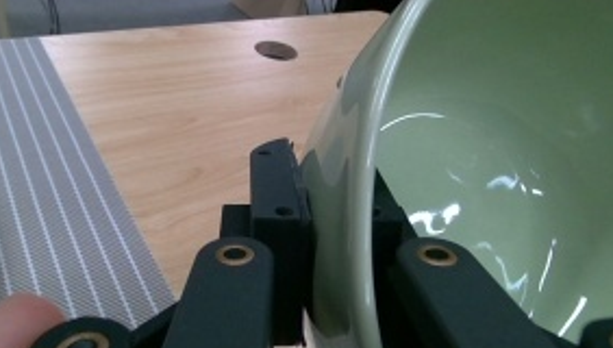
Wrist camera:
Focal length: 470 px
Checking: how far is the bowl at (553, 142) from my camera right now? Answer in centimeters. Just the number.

17.5

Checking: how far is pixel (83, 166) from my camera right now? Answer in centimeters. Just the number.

31.7

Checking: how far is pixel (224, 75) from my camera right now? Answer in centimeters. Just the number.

46.3

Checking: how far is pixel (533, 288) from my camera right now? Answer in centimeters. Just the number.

17.1

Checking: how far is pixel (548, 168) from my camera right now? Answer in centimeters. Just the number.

17.5

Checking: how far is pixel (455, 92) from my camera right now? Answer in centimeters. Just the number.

16.7

